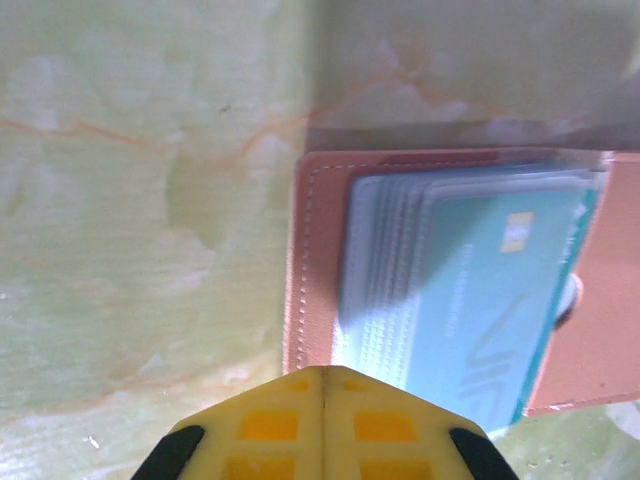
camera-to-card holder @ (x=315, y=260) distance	0.09 m.
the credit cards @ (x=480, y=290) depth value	0.10 m.
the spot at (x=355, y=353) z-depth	0.10 m.
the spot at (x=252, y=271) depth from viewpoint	0.09 m.
